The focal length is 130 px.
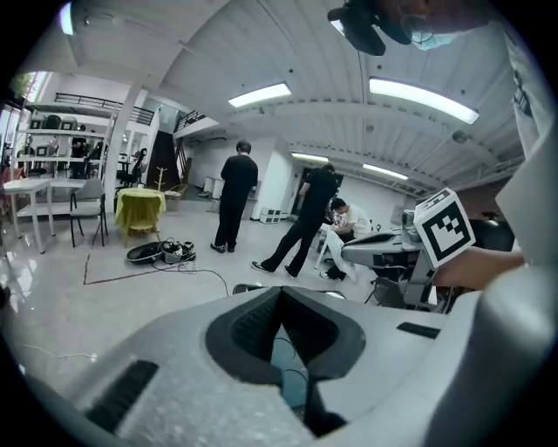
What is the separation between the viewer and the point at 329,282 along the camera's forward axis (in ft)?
6.665

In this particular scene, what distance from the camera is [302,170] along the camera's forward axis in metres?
5.412

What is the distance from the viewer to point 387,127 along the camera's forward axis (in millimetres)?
1714

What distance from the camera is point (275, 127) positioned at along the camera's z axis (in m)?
3.189

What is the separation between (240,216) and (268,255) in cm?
89.3

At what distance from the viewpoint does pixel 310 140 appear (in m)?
3.524

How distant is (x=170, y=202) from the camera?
108.12 inches

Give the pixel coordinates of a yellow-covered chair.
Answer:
(139, 210)

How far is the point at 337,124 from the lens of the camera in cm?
230.2

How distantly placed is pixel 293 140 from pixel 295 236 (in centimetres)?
351.0

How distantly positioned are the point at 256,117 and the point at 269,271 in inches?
129.97

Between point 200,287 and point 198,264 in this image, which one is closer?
point 200,287

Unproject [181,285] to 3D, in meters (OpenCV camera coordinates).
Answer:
(-0.995, 0.649, 1.078)

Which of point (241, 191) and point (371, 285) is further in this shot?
point (371, 285)

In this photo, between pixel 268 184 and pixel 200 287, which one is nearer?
pixel 200 287

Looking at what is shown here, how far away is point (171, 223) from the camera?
2197 mm

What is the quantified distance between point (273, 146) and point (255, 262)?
356.5 cm

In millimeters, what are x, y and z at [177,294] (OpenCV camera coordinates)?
(-964, 684, 962)
